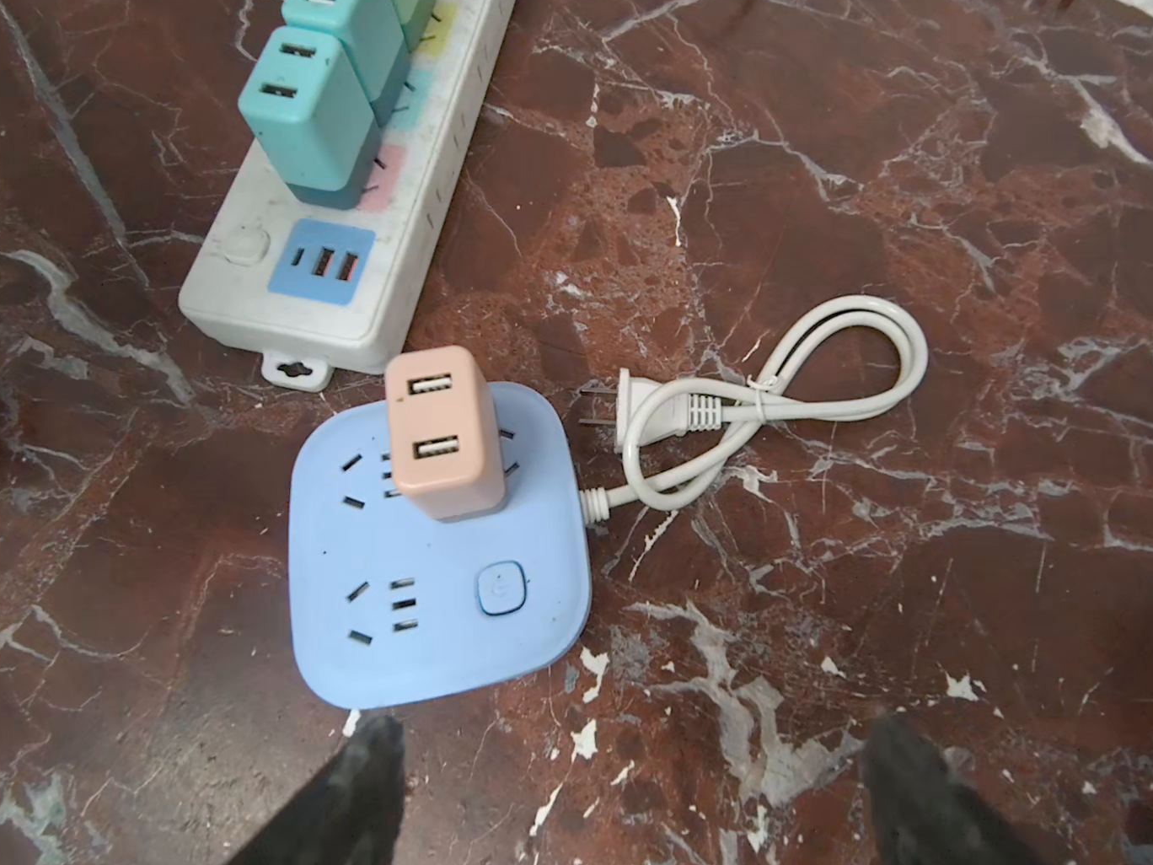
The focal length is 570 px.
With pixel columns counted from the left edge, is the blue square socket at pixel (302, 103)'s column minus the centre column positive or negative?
Negative
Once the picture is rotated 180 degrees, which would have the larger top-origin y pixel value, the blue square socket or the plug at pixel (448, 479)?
The blue square socket
